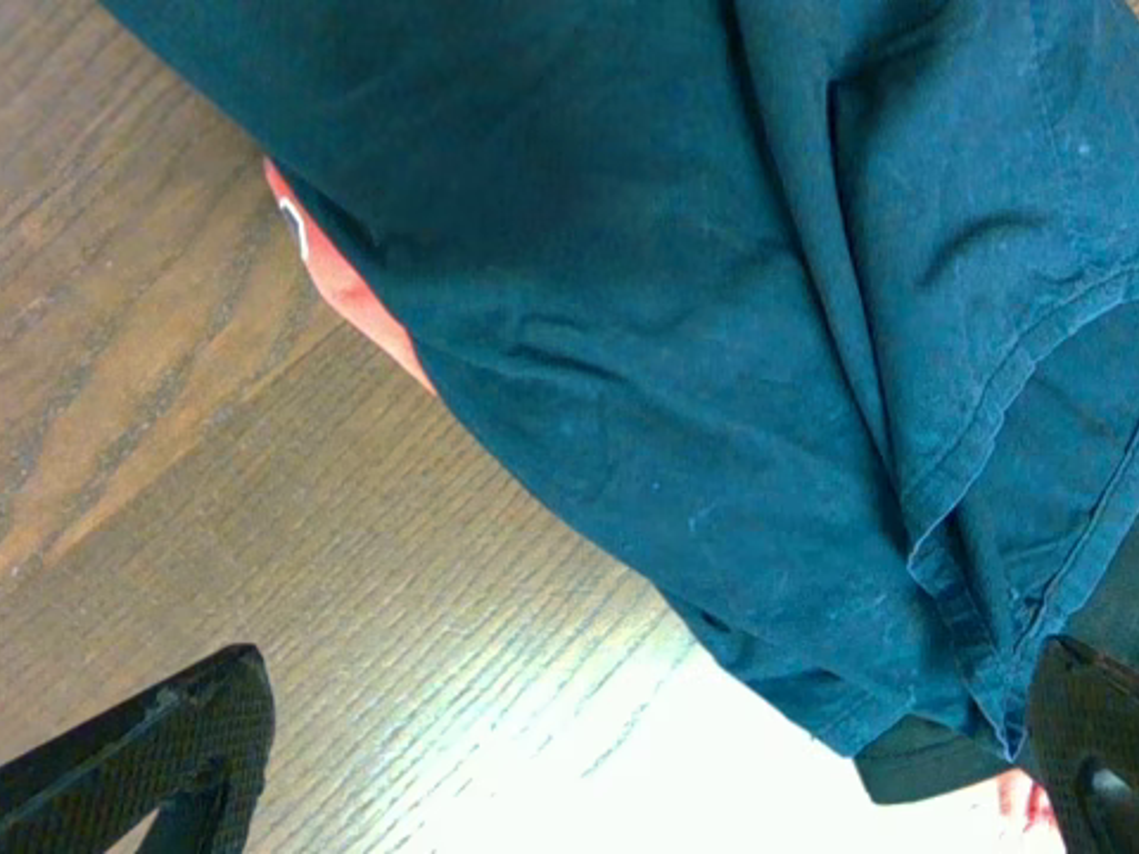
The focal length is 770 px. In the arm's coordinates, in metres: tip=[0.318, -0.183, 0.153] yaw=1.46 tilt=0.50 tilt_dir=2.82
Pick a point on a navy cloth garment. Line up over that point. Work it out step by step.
Navy cloth garment: pixel (817, 259)
Where the gripper would land: (591, 558)
Gap right in the picture: about 0.061 m
Gap up in the picture: about 0.087 m
Picture right, in the arm's axes = (cos(yaw), sin(yaw)) = (cos(1.46), sin(1.46)) = (0.111, 0.994)
Picture up, in the arm's axes = (-sin(yaw), cos(yaw)) = (-0.994, 0.111)
Move = gap right * picture right + gap up * picture up = 0.061 * (0.111, 0.994) + 0.087 * (-0.994, 0.111) = (-0.080, 0.070) m
Goal = tip + move = (0.318, -0.183) + (-0.080, 0.070) = (0.238, -0.113) m
Distance to move = sqrt((-0.080)^2 + 0.070^2) = 0.106 m
Lined up already (within 0.02 m)? 0.106 >= 0.02, so no
